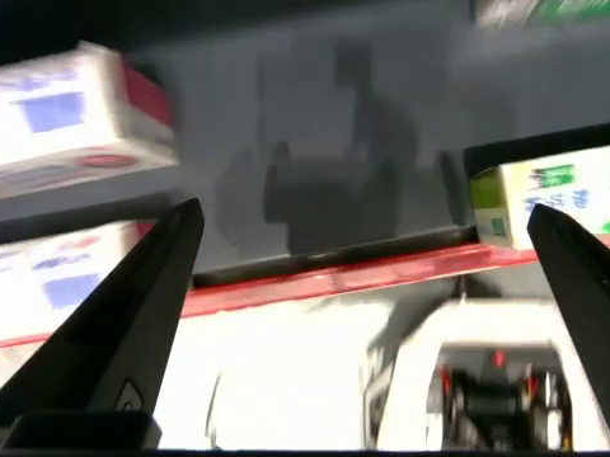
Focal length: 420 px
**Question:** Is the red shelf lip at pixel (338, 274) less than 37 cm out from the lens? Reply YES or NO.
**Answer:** YES.

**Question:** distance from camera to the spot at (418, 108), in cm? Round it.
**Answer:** About 23 cm.

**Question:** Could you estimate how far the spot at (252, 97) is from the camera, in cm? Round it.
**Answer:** About 25 cm.

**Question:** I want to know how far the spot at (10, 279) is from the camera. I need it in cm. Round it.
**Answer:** About 19 cm.

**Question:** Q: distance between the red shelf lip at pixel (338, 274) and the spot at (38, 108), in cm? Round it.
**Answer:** About 17 cm.

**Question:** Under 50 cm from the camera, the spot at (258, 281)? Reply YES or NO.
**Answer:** YES.

